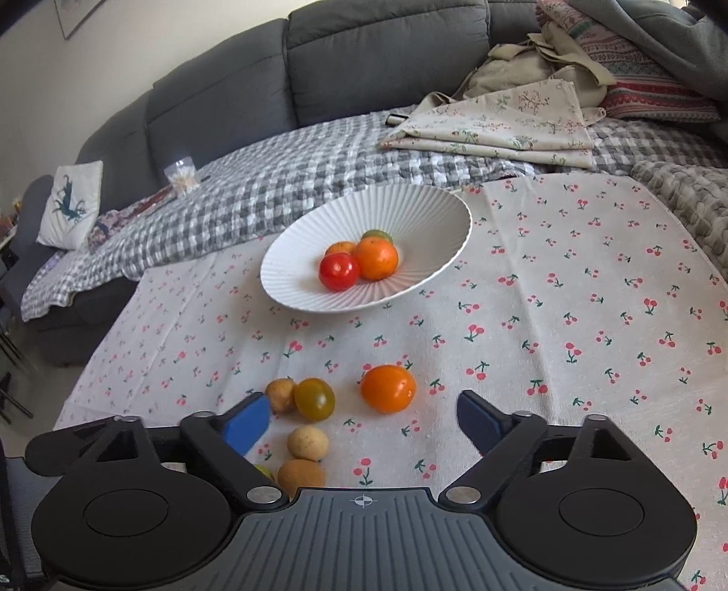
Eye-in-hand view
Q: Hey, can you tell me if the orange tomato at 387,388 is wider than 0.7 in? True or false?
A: true
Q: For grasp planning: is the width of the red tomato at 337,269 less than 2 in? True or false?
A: true
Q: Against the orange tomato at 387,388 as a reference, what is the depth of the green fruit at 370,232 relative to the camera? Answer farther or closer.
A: farther
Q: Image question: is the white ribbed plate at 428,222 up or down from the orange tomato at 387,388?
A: up
